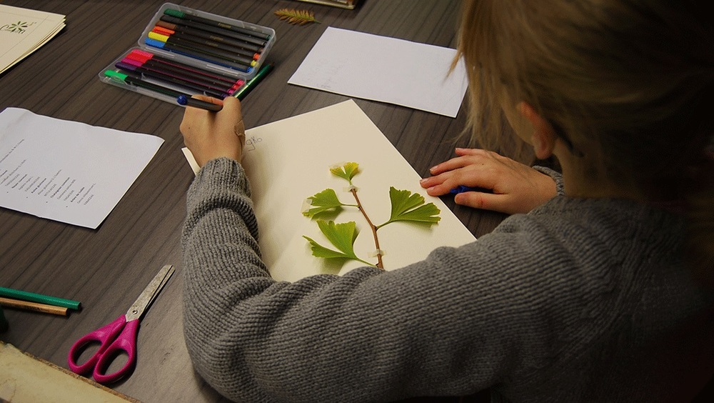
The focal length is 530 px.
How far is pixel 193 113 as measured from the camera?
2.64ft

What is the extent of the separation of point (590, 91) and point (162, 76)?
2.35ft

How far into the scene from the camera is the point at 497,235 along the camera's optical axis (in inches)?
19.9

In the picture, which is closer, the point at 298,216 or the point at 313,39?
the point at 298,216

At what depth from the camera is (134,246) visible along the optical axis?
695 millimetres

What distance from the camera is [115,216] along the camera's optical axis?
0.73 meters

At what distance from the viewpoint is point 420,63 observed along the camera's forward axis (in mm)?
931

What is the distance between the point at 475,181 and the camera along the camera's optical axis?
2.38ft

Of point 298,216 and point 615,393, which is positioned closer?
point 615,393

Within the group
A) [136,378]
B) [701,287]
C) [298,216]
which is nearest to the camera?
[701,287]

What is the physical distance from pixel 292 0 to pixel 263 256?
624 mm

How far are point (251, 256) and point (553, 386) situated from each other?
34cm

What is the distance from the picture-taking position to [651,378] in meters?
0.51

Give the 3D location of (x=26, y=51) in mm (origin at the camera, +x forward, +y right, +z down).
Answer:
(1008, -625, -284)

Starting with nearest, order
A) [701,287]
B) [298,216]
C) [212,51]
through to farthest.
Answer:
[701,287] → [298,216] → [212,51]

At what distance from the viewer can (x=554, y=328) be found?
46 cm

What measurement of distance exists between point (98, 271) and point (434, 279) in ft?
1.42

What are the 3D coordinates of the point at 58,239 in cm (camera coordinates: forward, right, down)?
(71, -40, 5)

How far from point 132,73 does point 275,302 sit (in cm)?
59

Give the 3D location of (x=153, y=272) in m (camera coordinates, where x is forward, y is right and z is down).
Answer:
(0.67, -0.25, 0.09)

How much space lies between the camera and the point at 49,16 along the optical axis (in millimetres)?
1083

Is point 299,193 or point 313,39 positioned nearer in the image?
point 299,193

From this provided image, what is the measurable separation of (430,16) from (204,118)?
19.9 inches
